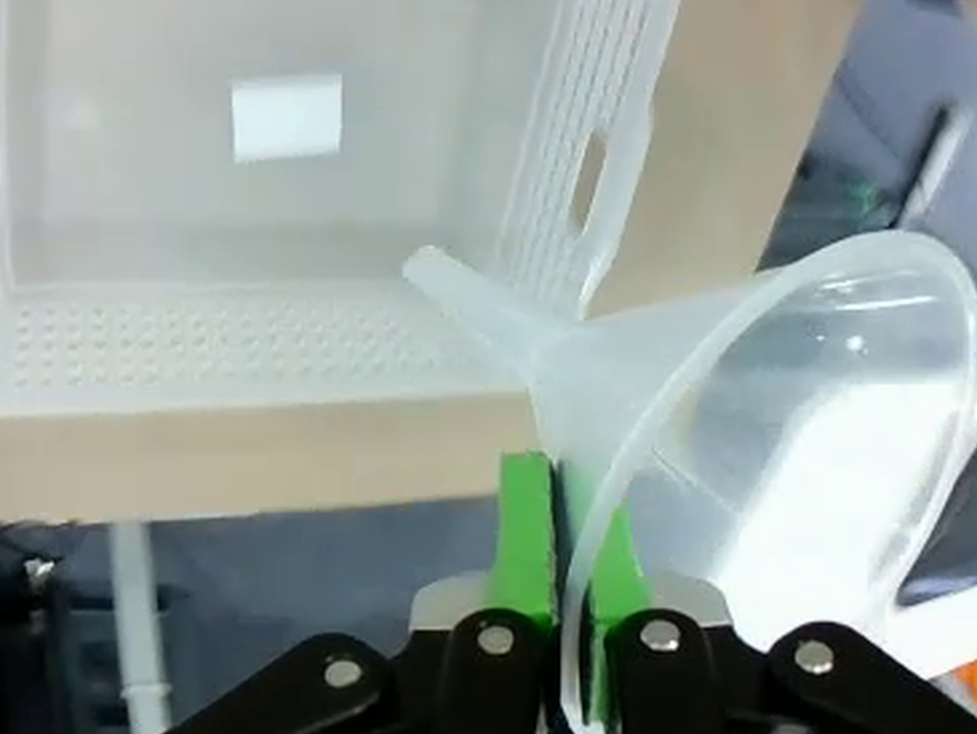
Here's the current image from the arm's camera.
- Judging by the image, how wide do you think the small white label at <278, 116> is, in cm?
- Approx. 5.0 cm
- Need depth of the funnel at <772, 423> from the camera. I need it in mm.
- Approx. 175 mm
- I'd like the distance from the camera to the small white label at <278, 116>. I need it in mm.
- Approx. 433 mm
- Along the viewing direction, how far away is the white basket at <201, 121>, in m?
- Approx. 0.419 m
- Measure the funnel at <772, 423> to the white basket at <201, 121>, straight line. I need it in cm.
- Approx. 32.6 cm
